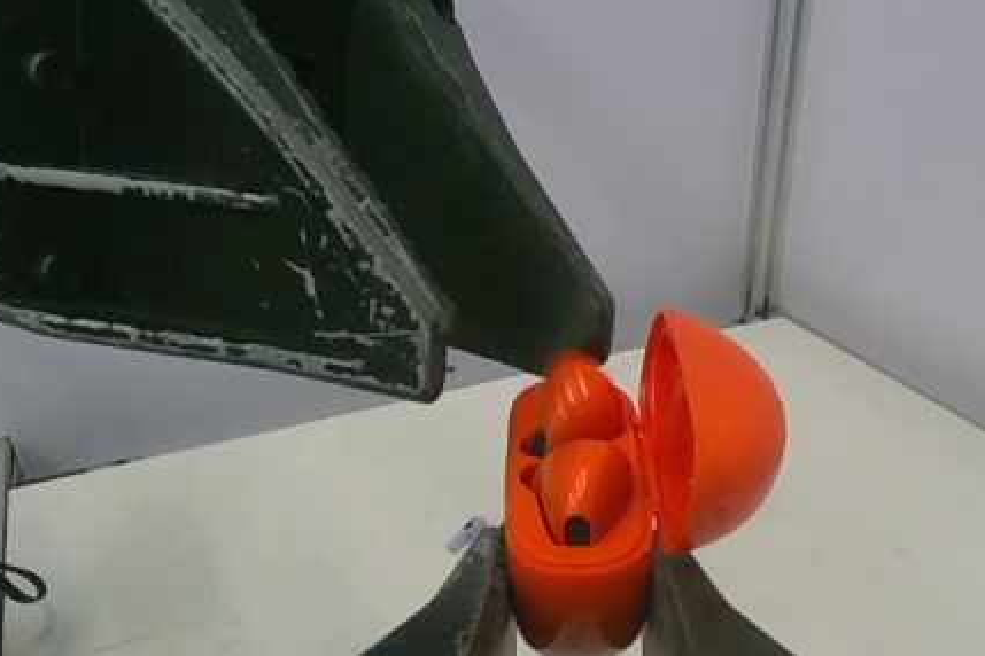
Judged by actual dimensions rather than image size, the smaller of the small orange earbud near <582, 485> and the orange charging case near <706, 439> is the small orange earbud.
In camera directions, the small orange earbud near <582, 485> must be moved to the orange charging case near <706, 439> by 0.6 inches to the right, 0.2 inches up and 0.3 inches back.
